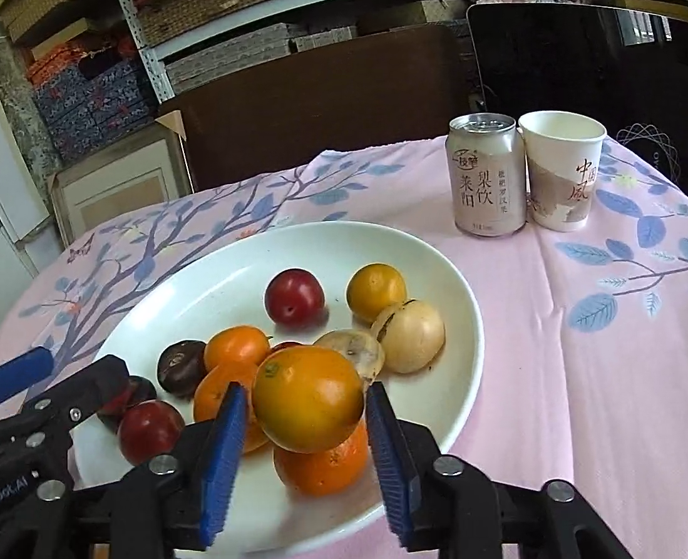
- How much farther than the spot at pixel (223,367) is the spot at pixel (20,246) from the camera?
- Subtracting the depth of the spot at pixel (223,367) from that of the spot at pixel (20,246) gives 884 mm.
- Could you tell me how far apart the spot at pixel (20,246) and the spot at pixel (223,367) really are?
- From the spot at pixel (20,246) to the spot at pixel (223,367) it is 1455 mm.
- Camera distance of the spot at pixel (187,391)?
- The photo places the spot at pixel (187,391) at a depth of 220 mm.
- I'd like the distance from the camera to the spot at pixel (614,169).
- The distance from the camera to the spot at pixel (614,169) is 327 mm.
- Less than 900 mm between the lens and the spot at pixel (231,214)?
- yes
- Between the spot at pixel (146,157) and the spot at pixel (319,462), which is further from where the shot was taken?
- Checking the spot at pixel (319,462) against the spot at pixel (146,157), the farther from the camera turns out to be the spot at pixel (146,157).
